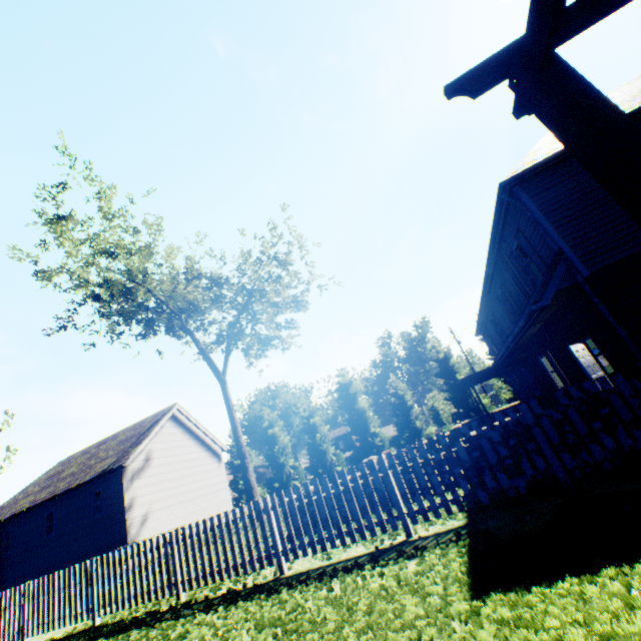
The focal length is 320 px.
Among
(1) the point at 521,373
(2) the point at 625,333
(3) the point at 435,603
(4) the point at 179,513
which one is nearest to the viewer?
(3) the point at 435,603

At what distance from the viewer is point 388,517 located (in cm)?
579

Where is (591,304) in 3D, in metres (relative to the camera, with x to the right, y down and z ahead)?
(7.24, -0.41, 8.56)

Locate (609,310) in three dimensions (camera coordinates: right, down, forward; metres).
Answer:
(7.14, -0.24, 7.92)

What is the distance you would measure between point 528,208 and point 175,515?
2826cm

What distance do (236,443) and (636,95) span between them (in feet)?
73.1

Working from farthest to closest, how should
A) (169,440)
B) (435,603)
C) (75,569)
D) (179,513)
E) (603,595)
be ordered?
(169,440), (179,513), (75,569), (435,603), (603,595)

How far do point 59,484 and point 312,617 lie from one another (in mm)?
30889

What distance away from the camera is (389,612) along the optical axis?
10.7 ft

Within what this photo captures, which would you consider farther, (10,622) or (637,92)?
(637,92)

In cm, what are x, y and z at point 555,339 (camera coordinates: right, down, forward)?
(884, 70, 1206)

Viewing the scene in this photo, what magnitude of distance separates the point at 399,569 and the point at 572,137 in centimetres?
511

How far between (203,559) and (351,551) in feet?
10.9

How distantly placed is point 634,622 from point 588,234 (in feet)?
29.8

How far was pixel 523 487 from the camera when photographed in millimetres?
5152

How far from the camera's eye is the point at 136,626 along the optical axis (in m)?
6.25

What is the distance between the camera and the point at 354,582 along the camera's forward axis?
453 cm

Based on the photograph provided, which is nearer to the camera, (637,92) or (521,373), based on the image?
(637,92)

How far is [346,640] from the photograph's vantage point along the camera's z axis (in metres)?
3.10

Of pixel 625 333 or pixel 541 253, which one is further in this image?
pixel 541 253

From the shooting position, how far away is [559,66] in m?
1.57

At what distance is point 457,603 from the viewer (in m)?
3.02

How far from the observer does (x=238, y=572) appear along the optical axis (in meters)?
6.59
